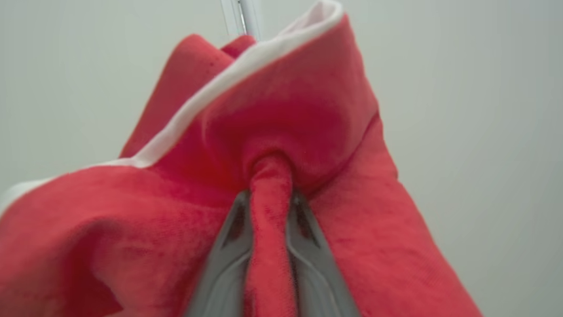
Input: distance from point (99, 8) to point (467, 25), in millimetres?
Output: Roughly 650 millimetres
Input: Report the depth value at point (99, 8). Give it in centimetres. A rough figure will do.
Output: Roughly 46 centimetres
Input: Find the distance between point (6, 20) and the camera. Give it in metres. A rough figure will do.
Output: Roughly 0.43 metres
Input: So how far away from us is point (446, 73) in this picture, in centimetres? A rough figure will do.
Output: Roughly 62 centimetres
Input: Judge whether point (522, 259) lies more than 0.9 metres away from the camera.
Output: No
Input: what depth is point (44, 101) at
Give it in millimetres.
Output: Roughly 436 millimetres
